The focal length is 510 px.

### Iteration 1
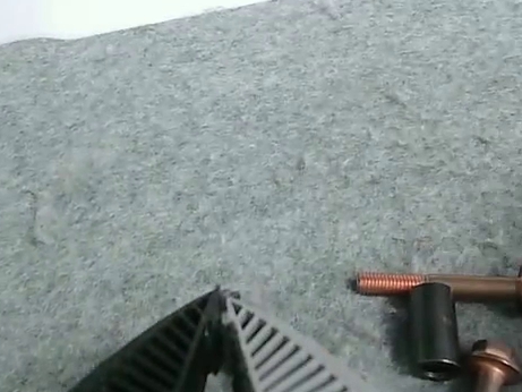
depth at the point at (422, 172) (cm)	26.1
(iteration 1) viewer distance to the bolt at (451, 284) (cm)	20.2
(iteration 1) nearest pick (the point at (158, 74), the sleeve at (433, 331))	sleeve at (433, 331)

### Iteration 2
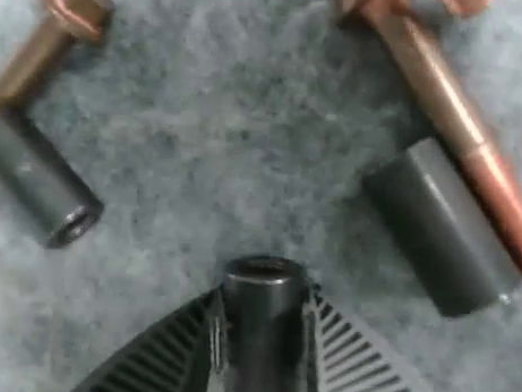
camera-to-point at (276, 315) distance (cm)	11.4

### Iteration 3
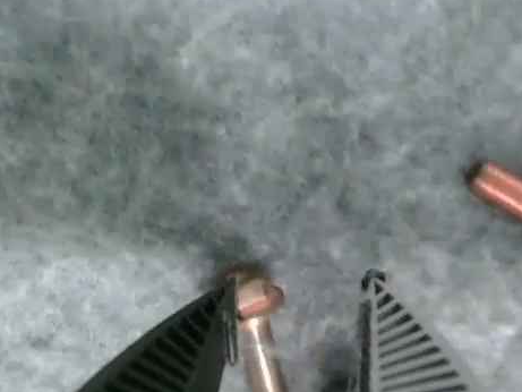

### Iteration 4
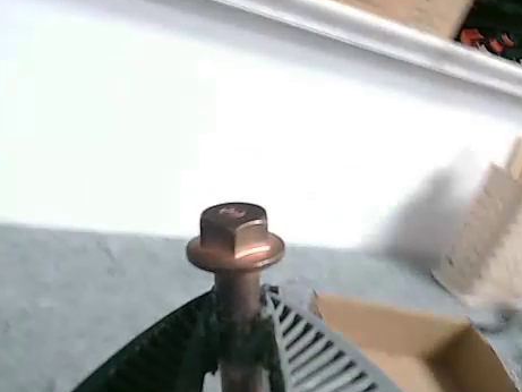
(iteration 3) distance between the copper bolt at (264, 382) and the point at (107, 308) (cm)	4.6
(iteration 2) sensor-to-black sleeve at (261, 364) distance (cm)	11.5
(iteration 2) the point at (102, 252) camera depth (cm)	13.9
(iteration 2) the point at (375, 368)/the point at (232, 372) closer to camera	point at (375, 368)
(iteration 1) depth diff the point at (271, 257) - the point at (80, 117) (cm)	-9.8
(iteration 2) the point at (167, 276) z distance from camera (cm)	13.4
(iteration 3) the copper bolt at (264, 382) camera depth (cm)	13.2
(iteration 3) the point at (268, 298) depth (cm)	12.4
